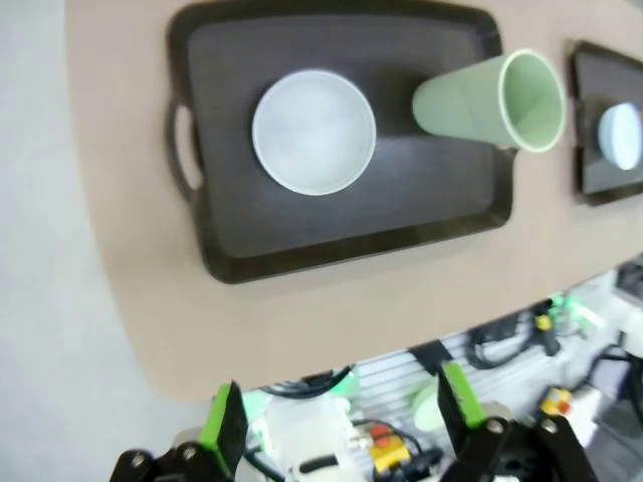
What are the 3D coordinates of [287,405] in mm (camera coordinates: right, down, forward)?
(-47, 268, 585)

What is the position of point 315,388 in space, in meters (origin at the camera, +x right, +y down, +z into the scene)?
(0.001, 0.243, 0.606)

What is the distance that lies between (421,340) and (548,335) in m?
0.464

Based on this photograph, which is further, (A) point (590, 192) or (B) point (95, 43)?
(A) point (590, 192)

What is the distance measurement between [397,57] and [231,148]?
0.223 m

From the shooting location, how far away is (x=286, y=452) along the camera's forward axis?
1.627ft

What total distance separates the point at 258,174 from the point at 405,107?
194 mm

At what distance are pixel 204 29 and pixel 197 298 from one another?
29.3 cm

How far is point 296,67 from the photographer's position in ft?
1.166

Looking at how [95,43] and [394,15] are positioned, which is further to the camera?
[394,15]

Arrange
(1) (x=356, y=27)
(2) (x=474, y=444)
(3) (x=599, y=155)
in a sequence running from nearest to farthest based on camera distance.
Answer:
(2) (x=474, y=444) → (1) (x=356, y=27) → (3) (x=599, y=155)

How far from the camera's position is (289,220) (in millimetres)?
402

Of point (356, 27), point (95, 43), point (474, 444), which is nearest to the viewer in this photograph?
point (474, 444)

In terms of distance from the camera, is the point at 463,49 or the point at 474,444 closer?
the point at 474,444

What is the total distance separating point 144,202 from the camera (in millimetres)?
348

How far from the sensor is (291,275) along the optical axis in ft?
1.403

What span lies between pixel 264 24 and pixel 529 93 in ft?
0.901

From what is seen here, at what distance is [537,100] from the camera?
27.7 centimetres

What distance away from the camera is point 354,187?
41.3 cm

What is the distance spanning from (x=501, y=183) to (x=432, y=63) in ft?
0.636

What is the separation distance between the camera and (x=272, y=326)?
0.439 metres

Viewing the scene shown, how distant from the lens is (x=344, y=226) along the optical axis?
0.424 meters

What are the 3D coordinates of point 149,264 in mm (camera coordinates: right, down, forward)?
(-180, 17, 367)
